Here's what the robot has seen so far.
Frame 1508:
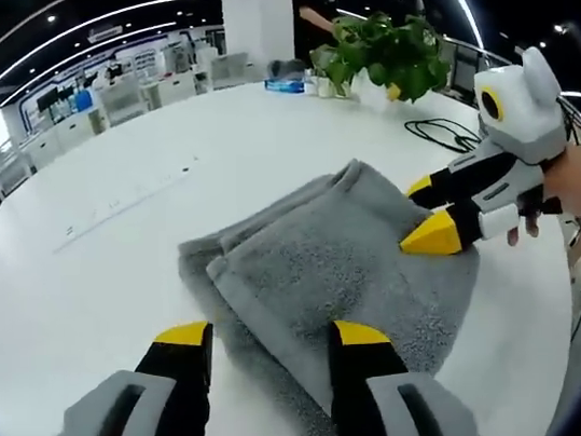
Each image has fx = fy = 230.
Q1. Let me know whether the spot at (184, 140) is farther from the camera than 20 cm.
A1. yep

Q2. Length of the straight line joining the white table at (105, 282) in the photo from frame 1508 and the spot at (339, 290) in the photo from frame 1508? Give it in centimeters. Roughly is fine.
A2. 22 cm

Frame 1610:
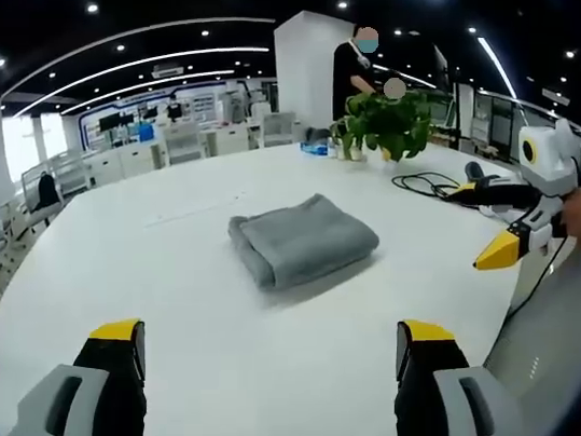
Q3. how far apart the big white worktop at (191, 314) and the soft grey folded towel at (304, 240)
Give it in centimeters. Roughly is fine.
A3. 19 cm

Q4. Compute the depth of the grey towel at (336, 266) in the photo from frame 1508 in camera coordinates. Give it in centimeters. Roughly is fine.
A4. 14 cm

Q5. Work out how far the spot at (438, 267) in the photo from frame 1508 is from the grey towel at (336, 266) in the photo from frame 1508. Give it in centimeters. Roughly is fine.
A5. 9 cm

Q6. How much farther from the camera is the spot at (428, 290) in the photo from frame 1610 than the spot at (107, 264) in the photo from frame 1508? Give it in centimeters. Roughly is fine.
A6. 9 cm

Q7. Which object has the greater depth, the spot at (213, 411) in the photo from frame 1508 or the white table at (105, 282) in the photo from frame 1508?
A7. the white table at (105, 282) in the photo from frame 1508

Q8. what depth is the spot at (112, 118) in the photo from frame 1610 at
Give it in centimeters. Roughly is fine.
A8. 409 cm

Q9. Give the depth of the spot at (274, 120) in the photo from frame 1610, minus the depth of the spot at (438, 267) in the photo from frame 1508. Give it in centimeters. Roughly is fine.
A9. 268 cm

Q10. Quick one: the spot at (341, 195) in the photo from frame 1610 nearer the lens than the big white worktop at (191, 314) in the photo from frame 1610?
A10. nope

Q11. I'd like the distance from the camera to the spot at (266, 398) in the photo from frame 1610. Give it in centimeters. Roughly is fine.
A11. 16 cm

